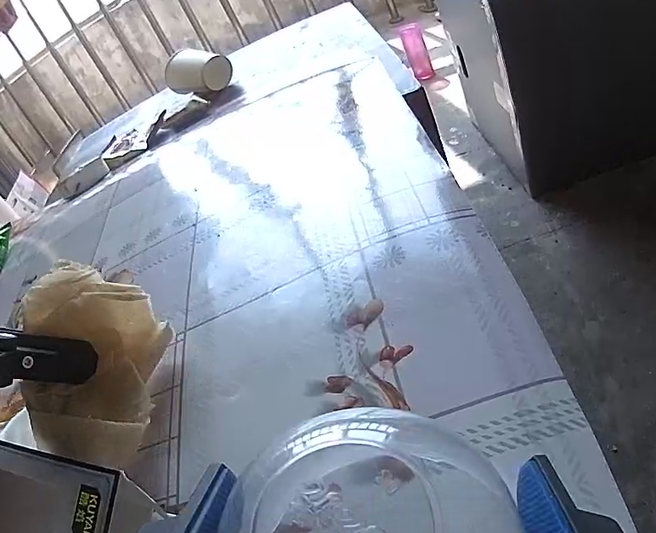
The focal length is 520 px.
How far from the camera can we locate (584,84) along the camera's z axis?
0.776 meters

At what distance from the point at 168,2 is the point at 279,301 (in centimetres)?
207.6

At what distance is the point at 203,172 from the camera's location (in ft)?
1.292

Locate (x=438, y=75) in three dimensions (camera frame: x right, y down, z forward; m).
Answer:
(0.312, -0.572, 1.447)

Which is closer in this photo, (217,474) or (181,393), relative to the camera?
(217,474)

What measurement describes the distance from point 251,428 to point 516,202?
854mm

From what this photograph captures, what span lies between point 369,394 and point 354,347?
24 mm

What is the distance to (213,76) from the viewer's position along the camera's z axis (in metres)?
0.682

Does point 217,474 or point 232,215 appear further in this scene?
point 232,215

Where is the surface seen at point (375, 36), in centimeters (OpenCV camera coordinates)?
(5.3, -29.4, 61.6)

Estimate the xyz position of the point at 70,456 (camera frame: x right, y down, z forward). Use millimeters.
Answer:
(-111, 76, 192)

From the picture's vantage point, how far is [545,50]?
73.6 centimetres

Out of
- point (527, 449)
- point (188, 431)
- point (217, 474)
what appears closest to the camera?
point (217, 474)

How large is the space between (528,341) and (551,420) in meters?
0.034

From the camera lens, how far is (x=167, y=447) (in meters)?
0.211

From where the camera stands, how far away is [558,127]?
0.832 metres

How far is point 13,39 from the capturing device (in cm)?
183.0

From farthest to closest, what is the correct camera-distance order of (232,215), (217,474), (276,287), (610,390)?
(610,390), (232,215), (276,287), (217,474)

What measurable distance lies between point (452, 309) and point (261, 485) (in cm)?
11.9

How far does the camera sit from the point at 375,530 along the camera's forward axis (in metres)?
0.097

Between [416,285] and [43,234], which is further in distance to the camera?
[43,234]

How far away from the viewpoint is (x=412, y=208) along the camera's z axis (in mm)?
257

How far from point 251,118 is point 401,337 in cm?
29.5
